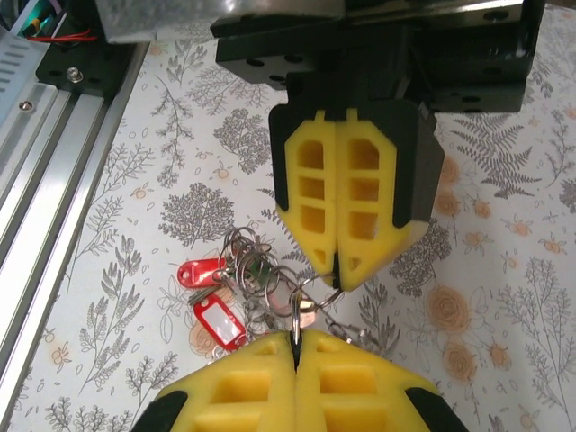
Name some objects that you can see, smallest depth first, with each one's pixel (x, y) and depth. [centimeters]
1. red key tag: [218, 319]; 26.2 cm
2. metal key: [199, 295]; 26.5 cm
3. red key tag: [195, 274]; 27.0 cm

